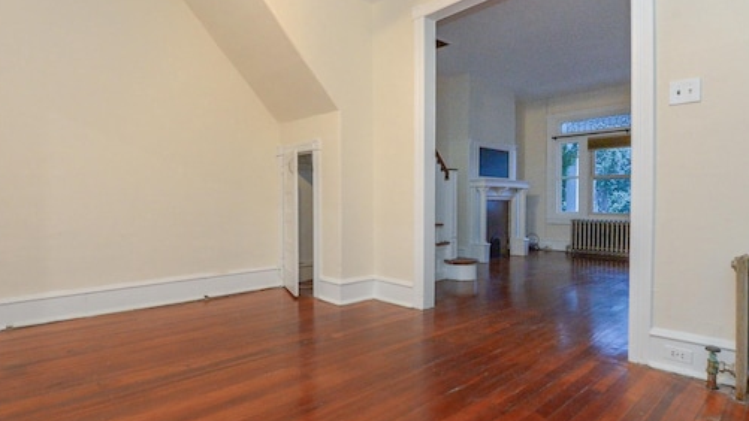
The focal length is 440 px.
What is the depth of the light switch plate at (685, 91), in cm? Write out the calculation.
Edge pixels: (668, 91), (701, 91)
Actual size ≈ 17.5 cm
Apparent size = 701 − 668 = 33 px
Distance = focal length × actual size ÷ apparent size = 440 × 17.5 ÷ 33 = 233.3 cm
